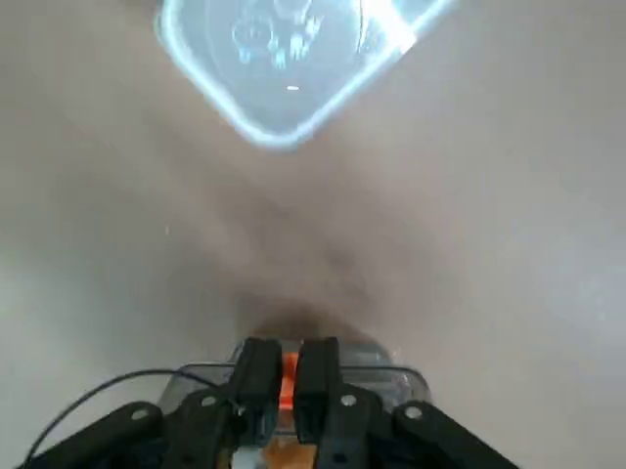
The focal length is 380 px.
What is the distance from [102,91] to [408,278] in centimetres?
24.6

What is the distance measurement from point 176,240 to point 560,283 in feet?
0.94

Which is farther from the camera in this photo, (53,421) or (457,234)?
(53,421)

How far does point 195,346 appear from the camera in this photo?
318 millimetres

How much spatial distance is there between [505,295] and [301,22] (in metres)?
0.24

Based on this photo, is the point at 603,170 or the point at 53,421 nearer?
the point at 603,170

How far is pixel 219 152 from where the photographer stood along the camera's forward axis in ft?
0.83

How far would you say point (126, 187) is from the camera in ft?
0.88

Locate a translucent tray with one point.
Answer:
(391, 382)

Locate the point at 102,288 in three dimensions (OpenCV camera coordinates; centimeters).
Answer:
(-17.1, 4.0, 30.0)

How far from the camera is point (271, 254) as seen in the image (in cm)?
28.2

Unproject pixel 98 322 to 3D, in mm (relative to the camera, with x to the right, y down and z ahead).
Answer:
(-182, 70, 313)

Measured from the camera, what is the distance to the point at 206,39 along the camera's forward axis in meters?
0.23

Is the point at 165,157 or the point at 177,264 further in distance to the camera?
the point at 177,264

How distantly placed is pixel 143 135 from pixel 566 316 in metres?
0.34

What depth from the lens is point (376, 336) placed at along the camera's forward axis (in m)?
0.31

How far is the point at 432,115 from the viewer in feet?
0.78

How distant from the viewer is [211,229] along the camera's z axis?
27.6cm
